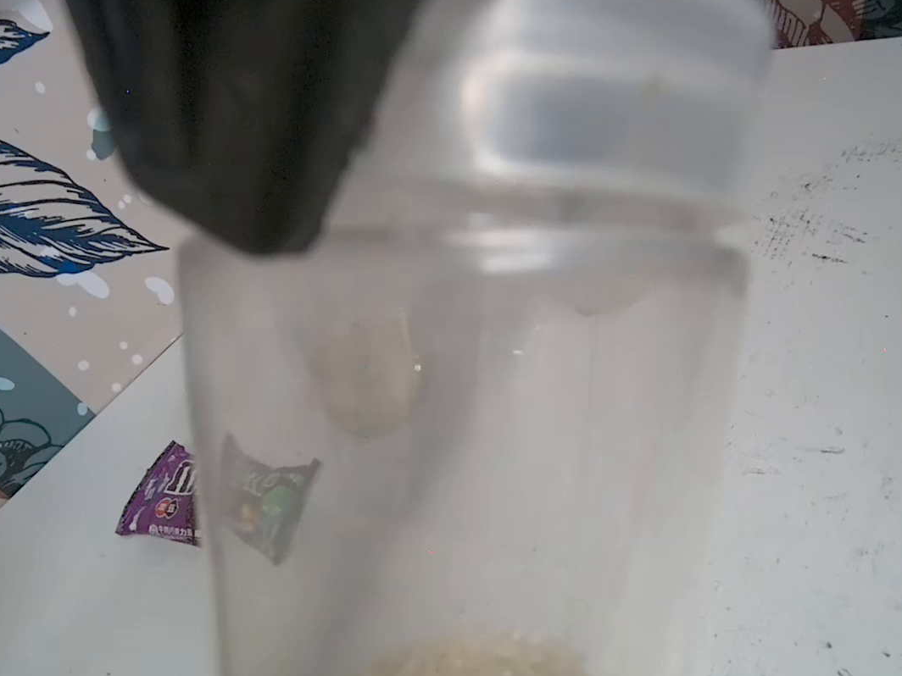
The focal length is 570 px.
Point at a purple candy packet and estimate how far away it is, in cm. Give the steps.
Position in the image: (159, 512)
Opposite edges: (158, 536), (171, 442)
Size in the image = sqrt((171 - 158)**2 + (536 - 442)**2) = 95 px
True size ~ 6.2 cm
Depth = focal length * true size / size in the image = 570 * 6.2 / 95 = 37.2 cm
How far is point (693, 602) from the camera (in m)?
0.227
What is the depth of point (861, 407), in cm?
25.5
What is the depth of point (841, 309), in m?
0.292
